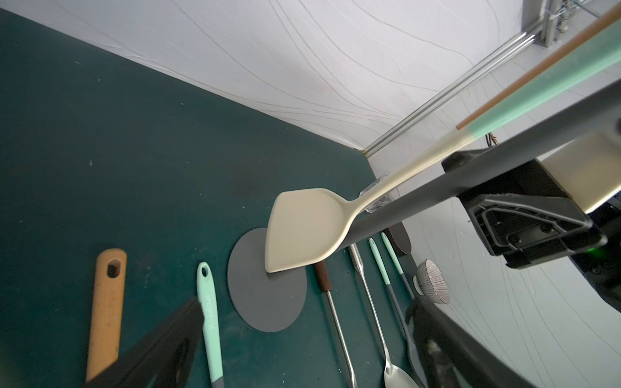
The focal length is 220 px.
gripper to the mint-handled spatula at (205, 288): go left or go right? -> left
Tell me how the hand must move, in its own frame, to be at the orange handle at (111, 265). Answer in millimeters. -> 188 left; 70 down; 92 forward
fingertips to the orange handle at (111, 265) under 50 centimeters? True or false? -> true
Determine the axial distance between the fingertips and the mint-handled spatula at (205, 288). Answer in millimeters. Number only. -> 114
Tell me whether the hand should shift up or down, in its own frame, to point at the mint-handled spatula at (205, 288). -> down
